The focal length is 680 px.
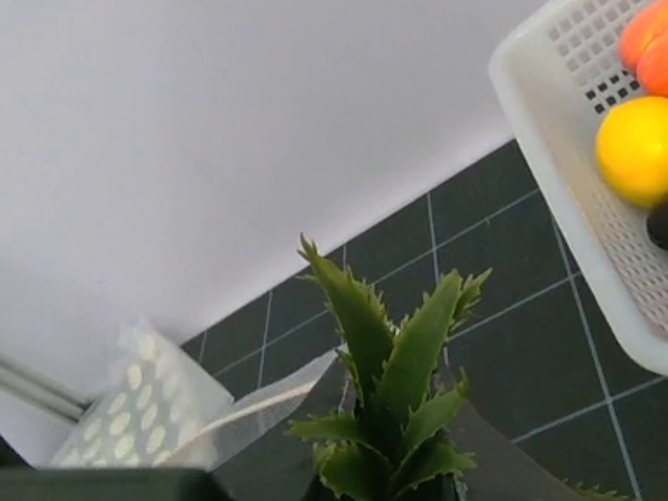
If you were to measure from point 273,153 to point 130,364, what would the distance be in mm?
336

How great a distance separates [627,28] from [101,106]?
0.447 metres

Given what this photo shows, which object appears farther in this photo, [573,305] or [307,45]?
[307,45]

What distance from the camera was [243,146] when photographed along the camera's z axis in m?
0.662

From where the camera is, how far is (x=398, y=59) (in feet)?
1.957

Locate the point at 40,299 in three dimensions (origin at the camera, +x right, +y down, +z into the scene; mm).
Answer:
(-333, 57, 809)

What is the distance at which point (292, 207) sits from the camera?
0.706 metres

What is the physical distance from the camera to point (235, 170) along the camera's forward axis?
2.233 feet

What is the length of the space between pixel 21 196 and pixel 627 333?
61.7 centimetres

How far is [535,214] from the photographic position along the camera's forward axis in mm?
533

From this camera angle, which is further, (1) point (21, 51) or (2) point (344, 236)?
(2) point (344, 236)

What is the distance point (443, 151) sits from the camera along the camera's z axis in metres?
0.652

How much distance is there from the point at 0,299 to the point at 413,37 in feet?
1.819

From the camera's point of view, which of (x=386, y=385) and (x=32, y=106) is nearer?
(x=386, y=385)

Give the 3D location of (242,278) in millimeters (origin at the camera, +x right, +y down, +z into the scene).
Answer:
(-101, 32, 772)

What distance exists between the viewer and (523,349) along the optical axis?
0.456 metres

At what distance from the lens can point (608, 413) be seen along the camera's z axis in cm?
38.1
